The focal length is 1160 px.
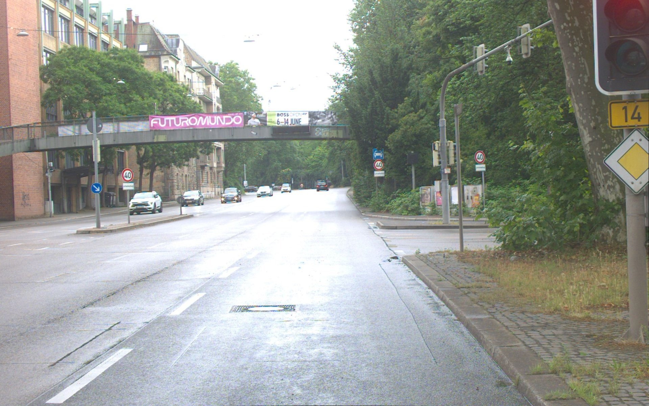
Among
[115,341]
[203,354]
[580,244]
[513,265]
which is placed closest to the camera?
[203,354]

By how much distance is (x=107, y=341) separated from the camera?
1173 cm

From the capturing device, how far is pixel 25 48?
79.4 metres

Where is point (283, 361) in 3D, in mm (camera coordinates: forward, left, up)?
(10156, 342, -1417)

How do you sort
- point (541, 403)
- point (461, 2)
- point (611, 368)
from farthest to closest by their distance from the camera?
point (461, 2)
point (611, 368)
point (541, 403)

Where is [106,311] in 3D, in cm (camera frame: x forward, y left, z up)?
(1498, 280, -144)

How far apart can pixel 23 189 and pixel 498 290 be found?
221ft

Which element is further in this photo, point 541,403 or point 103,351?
point 103,351

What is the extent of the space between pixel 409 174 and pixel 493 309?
5012cm

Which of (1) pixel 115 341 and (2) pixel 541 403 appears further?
(1) pixel 115 341

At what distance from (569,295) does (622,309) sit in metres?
1.12

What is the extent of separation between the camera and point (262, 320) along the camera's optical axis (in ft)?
44.0

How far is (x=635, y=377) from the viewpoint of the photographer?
27.6 feet

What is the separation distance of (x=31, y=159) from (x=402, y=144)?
3073 cm

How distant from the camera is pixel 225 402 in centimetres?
832

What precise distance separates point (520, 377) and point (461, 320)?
4.19 metres

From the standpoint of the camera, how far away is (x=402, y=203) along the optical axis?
6153 centimetres

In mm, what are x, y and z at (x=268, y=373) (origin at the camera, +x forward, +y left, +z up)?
(9581, 442, -1434)

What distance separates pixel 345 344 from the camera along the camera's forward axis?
11317mm

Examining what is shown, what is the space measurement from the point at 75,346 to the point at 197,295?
5512mm

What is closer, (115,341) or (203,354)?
(203,354)

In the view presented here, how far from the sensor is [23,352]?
1101 cm

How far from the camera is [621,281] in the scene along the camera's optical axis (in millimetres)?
15463
